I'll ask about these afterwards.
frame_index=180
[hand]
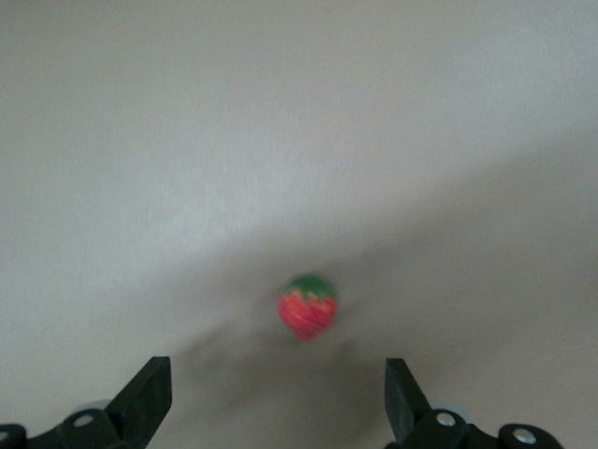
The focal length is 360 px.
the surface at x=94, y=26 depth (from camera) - 203 millimeters
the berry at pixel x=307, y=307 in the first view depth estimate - 197 millimeters
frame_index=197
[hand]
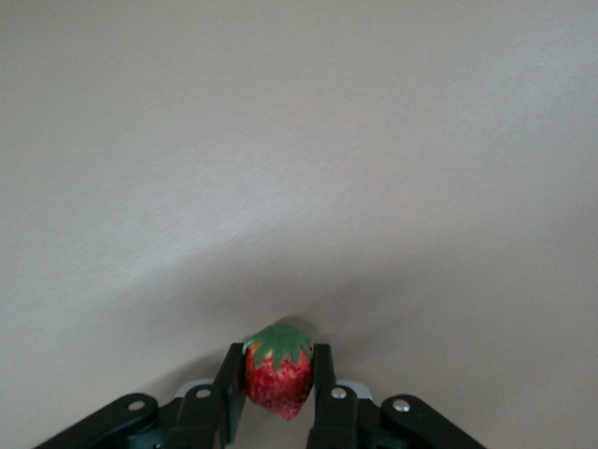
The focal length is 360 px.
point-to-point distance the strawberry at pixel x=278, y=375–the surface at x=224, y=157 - 100 millimeters
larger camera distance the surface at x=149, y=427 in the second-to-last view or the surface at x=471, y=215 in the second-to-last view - the surface at x=471, y=215 in the second-to-last view
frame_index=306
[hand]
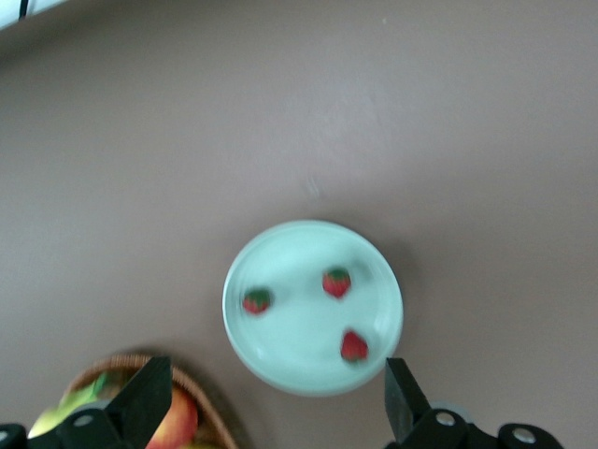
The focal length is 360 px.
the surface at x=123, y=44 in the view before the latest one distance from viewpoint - 170 millimeters
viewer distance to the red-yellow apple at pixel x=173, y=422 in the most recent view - 391 millimeters
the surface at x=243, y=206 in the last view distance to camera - 408 millimeters
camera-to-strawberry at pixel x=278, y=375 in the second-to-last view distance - 131 millimeters
